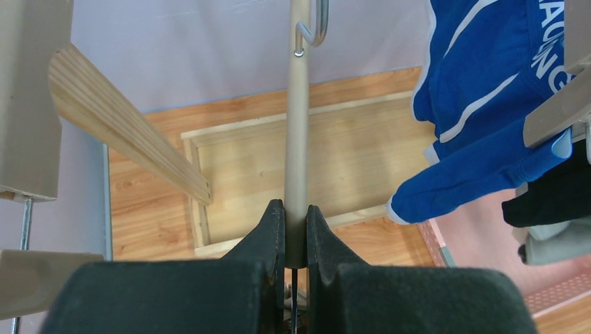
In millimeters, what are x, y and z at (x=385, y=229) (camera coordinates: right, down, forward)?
(165, 117, 585)

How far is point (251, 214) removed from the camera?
576 millimetres

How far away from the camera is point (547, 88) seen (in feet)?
0.606

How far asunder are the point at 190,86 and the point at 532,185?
0.573 meters

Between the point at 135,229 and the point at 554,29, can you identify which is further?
the point at 135,229

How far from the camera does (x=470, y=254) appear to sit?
1.886ft

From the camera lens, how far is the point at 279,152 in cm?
62.2

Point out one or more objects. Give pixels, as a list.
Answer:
- hanger rod (298, 140)

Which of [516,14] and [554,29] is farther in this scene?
[516,14]

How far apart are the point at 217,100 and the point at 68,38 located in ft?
1.759

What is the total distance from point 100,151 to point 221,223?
306 millimetres

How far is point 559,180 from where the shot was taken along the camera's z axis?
11.03 inches

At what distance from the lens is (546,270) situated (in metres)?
0.571

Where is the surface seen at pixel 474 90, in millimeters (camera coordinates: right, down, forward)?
(156, -71, 268)

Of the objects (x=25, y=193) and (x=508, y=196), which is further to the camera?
(x=508, y=196)

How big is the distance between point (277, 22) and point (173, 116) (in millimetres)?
305

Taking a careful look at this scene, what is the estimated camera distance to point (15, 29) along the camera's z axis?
111 mm

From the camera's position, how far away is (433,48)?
1.227 ft
